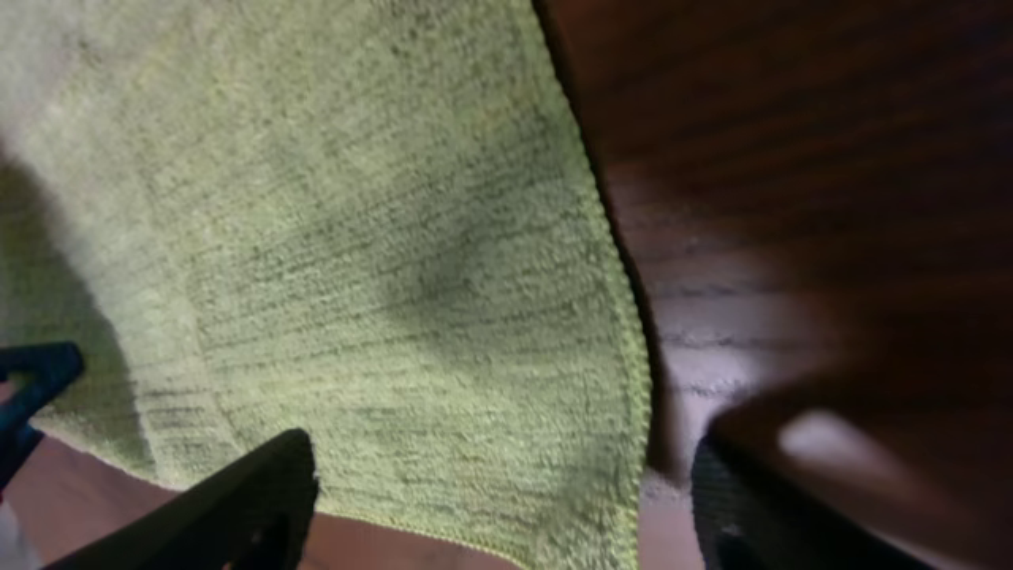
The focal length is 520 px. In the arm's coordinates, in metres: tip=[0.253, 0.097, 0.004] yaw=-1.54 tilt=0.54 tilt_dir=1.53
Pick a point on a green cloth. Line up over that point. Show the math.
Green cloth: pixel (307, 238)
Where the gripper would land: (547, 416)
Error right in the picture ≈ -0.070 m
Error up in the picture ≈ 0.028 m
Picture right, in the arm's axes = (cos(yaw), sin(yaw)) = (cos(-1.54), sin(-1.54)) = (0.031, -1.000)
Picture up, in the arm's axes = (-sin(yaw), cos(yaw)) = (1.000, 0.031)
Move = error right * picture right + error up * picture up = -0.070 * (0.031, -1.000) + 0.028 * (1.000, 0.031) = (0.026, 0.071) m
New position = tip + move = (0.253, 0.097) + (0.026, 0.071) = (0.279, 0.168) m
Length of the move = sqrt(0.026^2 + 0.071^2) = 0.076 m
Lined up before moving (within 0.02 m)? 0.076 >= 0.02, so no
